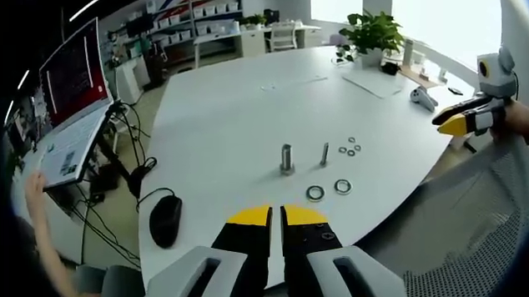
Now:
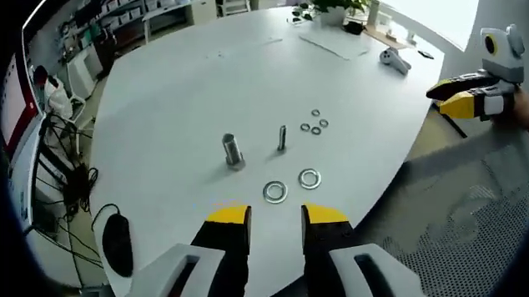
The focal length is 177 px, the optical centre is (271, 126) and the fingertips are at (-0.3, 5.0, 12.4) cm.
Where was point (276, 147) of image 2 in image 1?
[319, 161]
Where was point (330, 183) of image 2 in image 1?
[359, 191]
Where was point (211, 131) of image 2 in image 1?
[262, 146]
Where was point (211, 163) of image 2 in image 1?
[266, 168]
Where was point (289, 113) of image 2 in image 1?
[330, 137]
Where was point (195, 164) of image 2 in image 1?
[252, 168]
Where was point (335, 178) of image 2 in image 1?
[363, 188]
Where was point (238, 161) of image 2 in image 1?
[289, 168]
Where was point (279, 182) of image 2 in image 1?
[319, 186]
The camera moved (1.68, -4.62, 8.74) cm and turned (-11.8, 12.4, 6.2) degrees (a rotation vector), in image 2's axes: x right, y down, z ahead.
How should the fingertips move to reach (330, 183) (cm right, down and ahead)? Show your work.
In image 1: (359, 191)
Lens distortion: too large to triangulate
Depth ≈ 26.8 cm
Right of the camera ≈ 9.7 cm
Down from the camera ≈ 9.3 cm
From the fingertips = (right, down, depth) − fingertips = (9.7, 9.3, 26.8) − (-0.3, 5.0, 12.4) = (10.0, 4.3, 14.4) cm
Would closing now pinch that exact spot? no
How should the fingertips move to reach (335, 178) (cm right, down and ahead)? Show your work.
In image 1: (363, 188)
Lens distortion: too large to triangulate
Depth ≈ 27.3 cm
Right of the camera ≈ 10.6 cm
Down from the camera ≈ 8.8 cm
From the fingertips = (right, down, depth) − fingertips = (10.6, 8.8, 27.3) − (-0.3, 5.0, 12.4) = (10.9, 3.8, 14.9) cm
Would closing now pinch that exact spot? no
